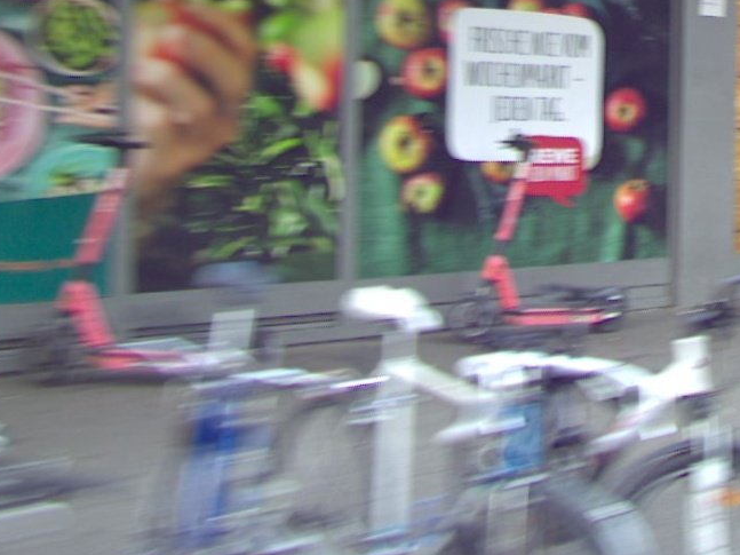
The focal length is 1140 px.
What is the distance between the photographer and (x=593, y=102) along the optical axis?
24.4ft

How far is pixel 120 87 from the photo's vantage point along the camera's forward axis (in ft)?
20.9

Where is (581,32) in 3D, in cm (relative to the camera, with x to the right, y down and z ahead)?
(137, -154, 732)

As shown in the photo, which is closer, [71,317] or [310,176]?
[71,317]

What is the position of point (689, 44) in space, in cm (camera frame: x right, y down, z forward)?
(218, -154, 756)

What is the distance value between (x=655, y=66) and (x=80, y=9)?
364cm

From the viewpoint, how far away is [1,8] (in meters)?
6.09

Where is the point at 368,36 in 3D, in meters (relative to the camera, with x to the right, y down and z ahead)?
(-0.01, -1.36, 6.78)

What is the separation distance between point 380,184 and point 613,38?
189cm

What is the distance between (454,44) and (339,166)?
3.36ft

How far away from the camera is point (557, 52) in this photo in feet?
23.9

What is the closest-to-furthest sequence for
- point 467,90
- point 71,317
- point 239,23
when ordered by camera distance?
point 71,317
point 239,23
point 467,90

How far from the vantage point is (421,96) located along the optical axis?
22.8ft

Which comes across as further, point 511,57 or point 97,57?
point 511,57

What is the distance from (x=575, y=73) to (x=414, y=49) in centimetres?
115

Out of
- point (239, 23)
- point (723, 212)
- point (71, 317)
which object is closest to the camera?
point (71, 317)

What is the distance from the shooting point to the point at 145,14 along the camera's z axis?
636cm

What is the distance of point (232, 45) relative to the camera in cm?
651

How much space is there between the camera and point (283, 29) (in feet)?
21.7

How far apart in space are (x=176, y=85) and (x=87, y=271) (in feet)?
3.52

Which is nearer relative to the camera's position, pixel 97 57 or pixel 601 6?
pixel 97 57

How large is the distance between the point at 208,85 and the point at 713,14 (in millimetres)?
3501

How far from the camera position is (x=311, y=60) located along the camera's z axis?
669 centimetres
